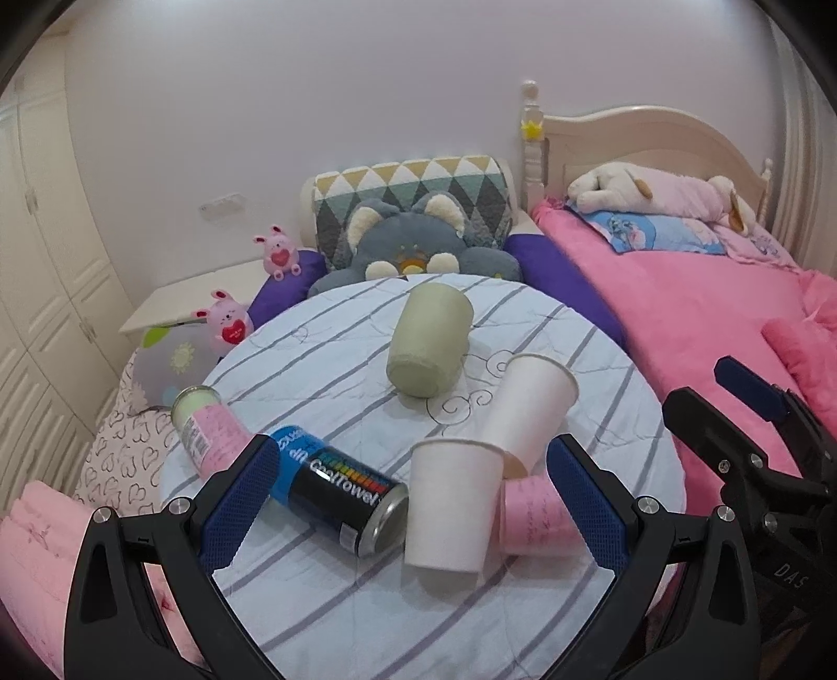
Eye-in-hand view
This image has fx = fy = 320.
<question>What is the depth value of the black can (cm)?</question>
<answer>19.1 cm or so.</answer>
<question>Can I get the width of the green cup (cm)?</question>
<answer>Looks like 7.7 cm.</answer>
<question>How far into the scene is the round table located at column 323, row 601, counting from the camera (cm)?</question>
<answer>Depth: 17.5 cm.</answer>
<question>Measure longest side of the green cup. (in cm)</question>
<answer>12.2 cm or so.</answer>
